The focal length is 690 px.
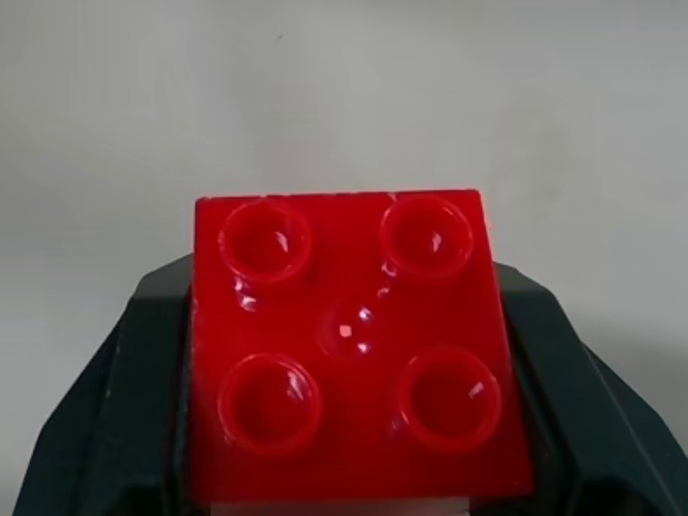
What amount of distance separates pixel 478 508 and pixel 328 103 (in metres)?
0.074

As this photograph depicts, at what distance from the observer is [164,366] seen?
6.7 centimetres

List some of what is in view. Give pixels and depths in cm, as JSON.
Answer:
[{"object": "red cube", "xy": [357, 346], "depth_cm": 6.9}]

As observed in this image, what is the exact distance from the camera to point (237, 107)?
0.122m

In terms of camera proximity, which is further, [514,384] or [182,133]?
[182,133]

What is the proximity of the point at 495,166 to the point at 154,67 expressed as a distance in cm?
6.5

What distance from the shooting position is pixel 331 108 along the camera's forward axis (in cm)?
12.3

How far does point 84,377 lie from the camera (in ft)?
0.222

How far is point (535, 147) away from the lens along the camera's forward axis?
0.405ft

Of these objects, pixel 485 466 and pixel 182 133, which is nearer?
pixel 485 466

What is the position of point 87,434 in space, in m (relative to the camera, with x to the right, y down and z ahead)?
(-0.024, 0.016, 0.062)

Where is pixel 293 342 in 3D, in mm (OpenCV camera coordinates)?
(-5, 8, 69)

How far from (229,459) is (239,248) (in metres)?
0.021

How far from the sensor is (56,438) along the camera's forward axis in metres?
0.062

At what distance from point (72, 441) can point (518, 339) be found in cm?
4.5

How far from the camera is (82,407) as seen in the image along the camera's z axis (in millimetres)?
65

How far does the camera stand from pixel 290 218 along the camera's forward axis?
71 millimetres
